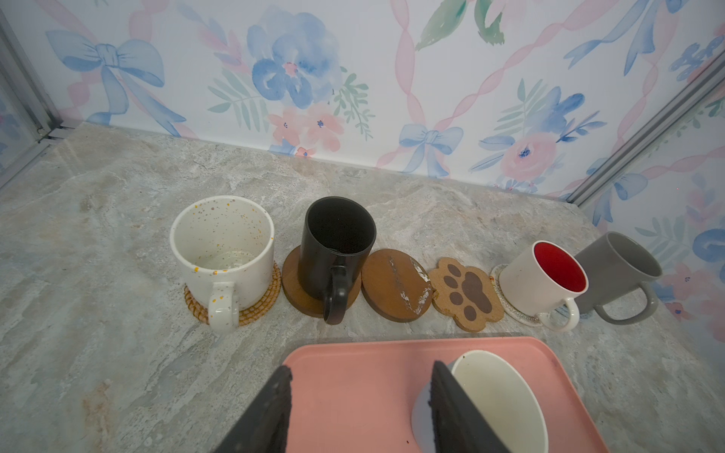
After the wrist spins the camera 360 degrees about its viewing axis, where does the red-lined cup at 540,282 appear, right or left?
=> Right.
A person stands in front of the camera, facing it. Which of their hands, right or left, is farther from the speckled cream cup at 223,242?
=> Left.
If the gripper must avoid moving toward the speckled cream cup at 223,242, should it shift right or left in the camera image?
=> Right.
